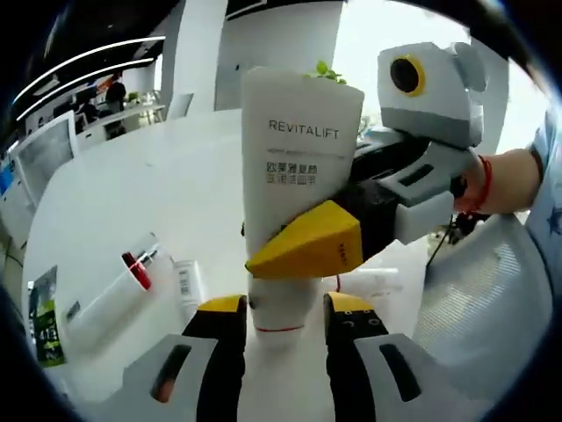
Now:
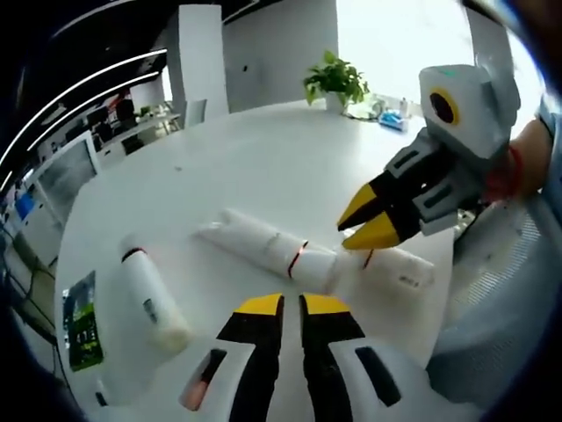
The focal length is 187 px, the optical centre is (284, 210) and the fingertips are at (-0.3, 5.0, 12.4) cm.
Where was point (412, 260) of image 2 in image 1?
[385, 276]
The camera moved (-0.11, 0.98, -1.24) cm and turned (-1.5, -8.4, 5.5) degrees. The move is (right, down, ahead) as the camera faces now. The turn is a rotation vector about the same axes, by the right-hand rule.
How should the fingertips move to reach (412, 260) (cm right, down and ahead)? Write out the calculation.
Same point in image 1: (385, 276)
Lens distortion: too large to triangulate
Depth ≈ 16.1 cm
Right of the camera ≈ 13.8 cm
Down from the camera ≈ 5.4 cm
Offset = (right, down, depth) - fingertips = (13.8, 5.4, 16.1) - (-0.3, 5.0, 12.4) = (14.1, 0.4, 3.7) cm
If I closed now, would that point be between the fingertips? no
